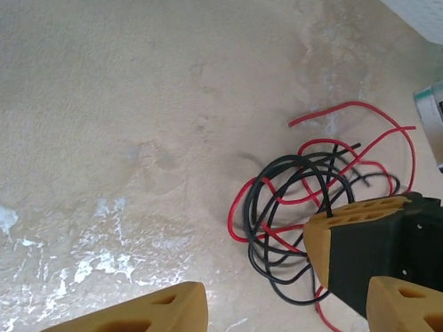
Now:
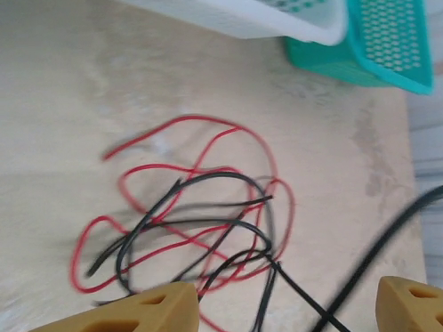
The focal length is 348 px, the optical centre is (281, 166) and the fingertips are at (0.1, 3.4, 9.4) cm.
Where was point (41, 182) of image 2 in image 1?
[239, 130]
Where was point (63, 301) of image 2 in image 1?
[220, 244]
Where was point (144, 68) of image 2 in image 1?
[343, 46]
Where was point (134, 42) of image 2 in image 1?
[344, 18]
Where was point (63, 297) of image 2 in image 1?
[221, 240]
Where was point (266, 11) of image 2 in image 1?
out of view
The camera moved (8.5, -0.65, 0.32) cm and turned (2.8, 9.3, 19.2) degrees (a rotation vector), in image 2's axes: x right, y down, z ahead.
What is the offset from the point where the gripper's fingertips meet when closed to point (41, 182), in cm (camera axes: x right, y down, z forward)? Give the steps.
Match in image 1: (239, 130)
Lens distortion: small
Corrected for the turn = (239, 130) rotated by (-2.8, -9.3, -19.2) degrees = (174, 172)
Parallax in x = 174 - 41 = 133 px
Pixels from centre = 174 - 281 = -107 px
Depth = (focal length · move right - pixels from centre · move ahead) / parallax = (348 · 8.5 - (-107) · 0.32) / 133 = (2958 - (-34.24)) / 133 = 2992.24 / 133 = 22.5 cm
Right of the camera ≈ -15.7 cm
Down from the camera ≈ 1.1 cm
Offset = (right, down, depth) - fingertips = (-15.7, 1.1, 22.5) - (0.1, 3.4, 9.4) = (-15.8, -2.3, 13.1) cm
Between the fingers? no
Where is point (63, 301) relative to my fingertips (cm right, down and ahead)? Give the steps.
Match in image 1: (220, 244)
Lens distortion: small
Corrected for the turn = (220, 244) rotated by (-2.8, -9.3, -19.2) degrees = (193, 291)
Parallax in x = 193 - 63 = 130 px
Pixels from centre = 193 - 281 = -88 px
Depth = (focal length · move right - pixels from centre · move ahead) / parallax = (348 · 8.5 - (-88) · 0.32) / 130 = (2958 - (-28.16)) / 130 = 2986.16 / 130 = 23.0 cm
Right of the camera ≈ -14.6 cm
Down from the camera ≈ 9.0 cm
Offset = (right, down, depth) - fingertips = (-14.6, 9.0, 23.0) - (0.1, 3.4, 9.4) = (-14.7, 5.6, 13.6) cm
Between the fingers? no
